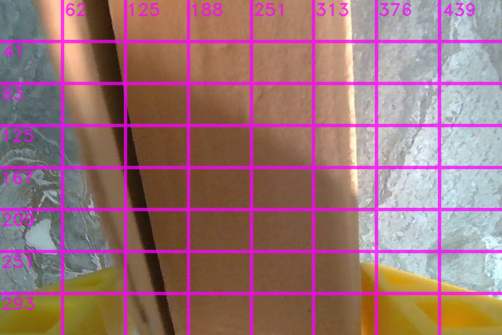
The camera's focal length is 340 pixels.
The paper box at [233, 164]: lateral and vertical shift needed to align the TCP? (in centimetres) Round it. 0cm left / 4cm up.
